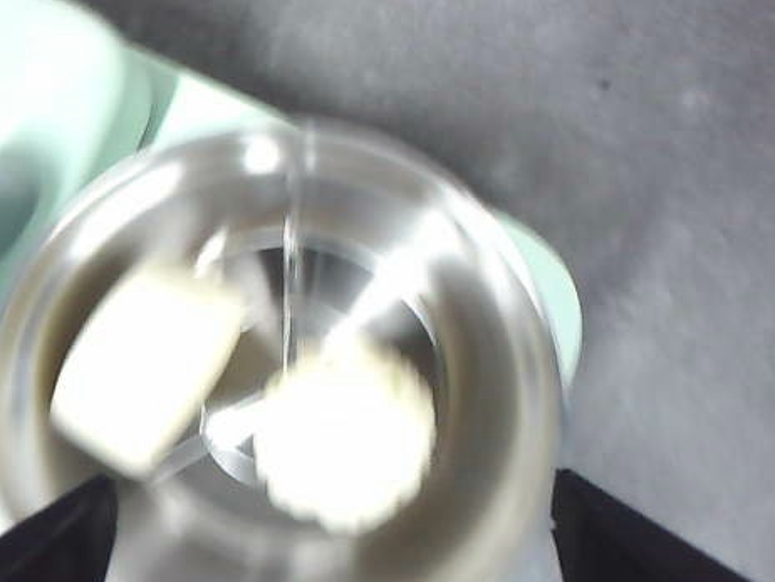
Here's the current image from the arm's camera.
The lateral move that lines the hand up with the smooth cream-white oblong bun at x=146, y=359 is 2 in left.
